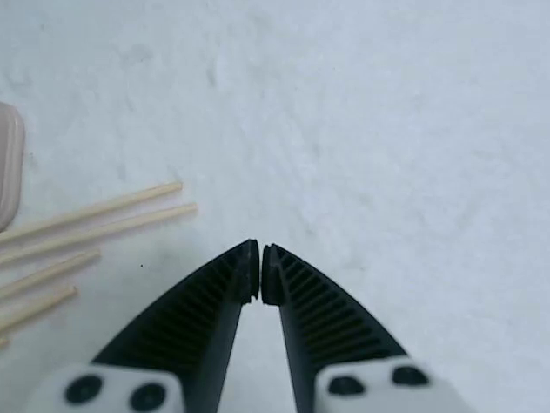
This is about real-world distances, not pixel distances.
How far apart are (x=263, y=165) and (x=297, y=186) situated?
0.020 meters

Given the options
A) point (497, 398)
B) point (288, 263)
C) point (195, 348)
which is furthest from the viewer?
point (497, 398)

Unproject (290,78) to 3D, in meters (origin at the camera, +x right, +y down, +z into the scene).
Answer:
(0.008, -0.067, 0.205)

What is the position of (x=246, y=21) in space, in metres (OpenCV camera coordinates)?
(-0.015, -0.100, 0.212)

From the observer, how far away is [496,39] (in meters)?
0.204

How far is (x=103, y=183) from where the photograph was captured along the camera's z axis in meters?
0.200

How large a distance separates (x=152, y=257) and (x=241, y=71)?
0.106m

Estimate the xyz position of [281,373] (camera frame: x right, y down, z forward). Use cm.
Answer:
(0.3, 7.6, 18.3)

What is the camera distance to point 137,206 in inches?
7.78

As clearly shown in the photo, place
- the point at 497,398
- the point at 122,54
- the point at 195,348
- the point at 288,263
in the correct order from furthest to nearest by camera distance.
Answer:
the point at 122,54, the point at 497,398, the point at 288,263, the point at 195,348

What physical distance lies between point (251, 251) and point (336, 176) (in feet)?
0.264

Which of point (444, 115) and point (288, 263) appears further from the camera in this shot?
point (444, 115)

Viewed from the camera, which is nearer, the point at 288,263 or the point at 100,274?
the point at 288,263

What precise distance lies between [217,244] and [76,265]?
7.0 centimetres

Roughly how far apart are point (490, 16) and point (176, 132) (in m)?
0.175

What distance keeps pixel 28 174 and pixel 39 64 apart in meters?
0.062

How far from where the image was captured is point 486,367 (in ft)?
0.589

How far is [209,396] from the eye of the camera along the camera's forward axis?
8.8 cm

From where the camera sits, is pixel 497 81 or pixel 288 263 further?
pixel 497 81

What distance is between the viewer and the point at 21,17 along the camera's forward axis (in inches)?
8.56

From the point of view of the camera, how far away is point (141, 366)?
8.1 cm

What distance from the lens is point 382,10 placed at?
20.9 centimetres

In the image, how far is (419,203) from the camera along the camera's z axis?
19.2 cm
